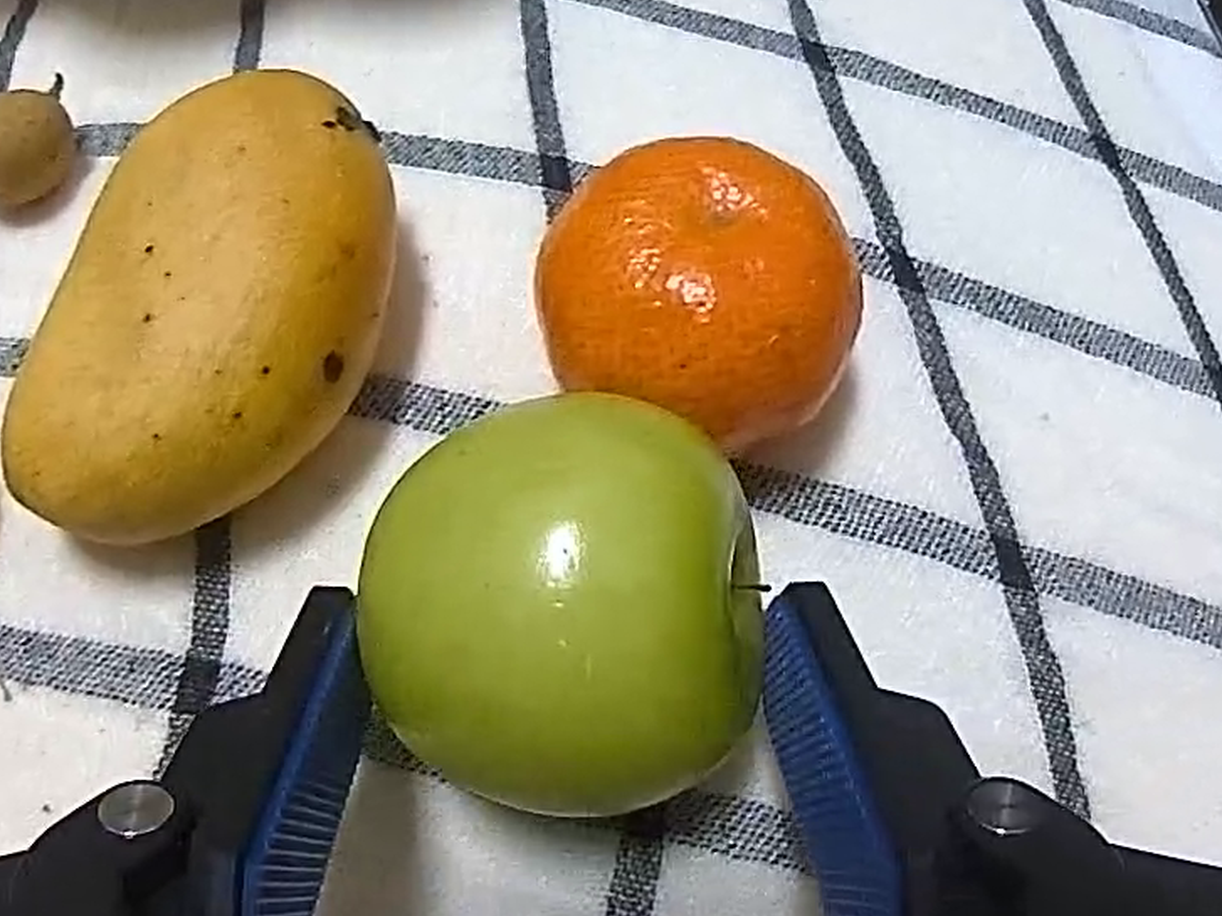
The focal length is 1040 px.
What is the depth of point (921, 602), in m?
0.140
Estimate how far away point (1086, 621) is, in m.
0.138
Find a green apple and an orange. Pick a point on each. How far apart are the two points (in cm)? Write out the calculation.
Green apple: at (553, 604), depth ~ 9.8 cm
Orange: at (695, 278), depth ~ 12.9 cm
Difference across the image ~ 3.8 cm
Depth difference = 12.9 - 9.8 = 3.1 cm
Straight-line distance = sqrt(difference across the image**2 + depth difference**2) = sqrt(3.8**2 + 3.1**2) = 4.9 cm
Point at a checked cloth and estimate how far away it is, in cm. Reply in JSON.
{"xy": [1115, 489], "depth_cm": 14.8}
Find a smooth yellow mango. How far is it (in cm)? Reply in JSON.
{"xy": [209, 330], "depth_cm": 12.9}
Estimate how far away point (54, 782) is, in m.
0.125
